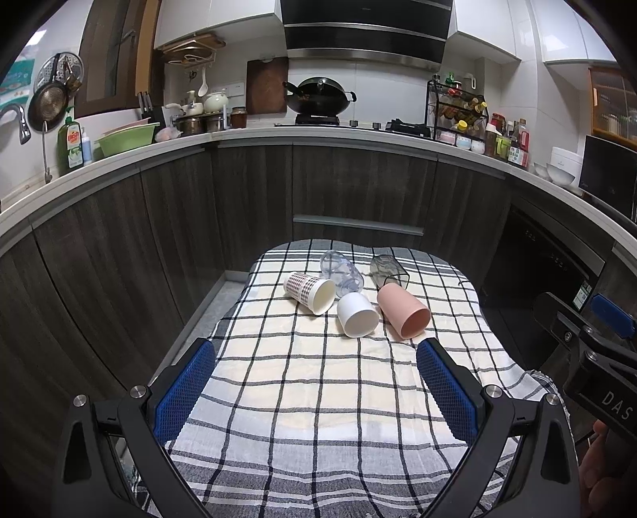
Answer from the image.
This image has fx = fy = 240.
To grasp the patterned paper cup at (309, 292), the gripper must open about 0.062m.
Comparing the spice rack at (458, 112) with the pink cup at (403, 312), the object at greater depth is the spice rack.
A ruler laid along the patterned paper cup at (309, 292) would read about 0.106m.
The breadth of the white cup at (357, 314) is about 0.066m.
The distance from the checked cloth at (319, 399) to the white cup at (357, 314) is 0.156m.
